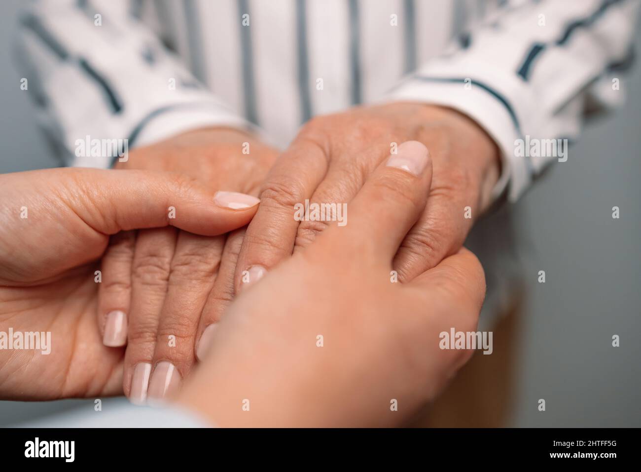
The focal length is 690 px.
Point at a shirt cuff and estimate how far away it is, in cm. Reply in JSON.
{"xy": [480, 113], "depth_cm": 37.5}
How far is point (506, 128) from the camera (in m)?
0.378
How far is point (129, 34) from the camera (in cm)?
43.2
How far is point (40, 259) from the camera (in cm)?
34.3
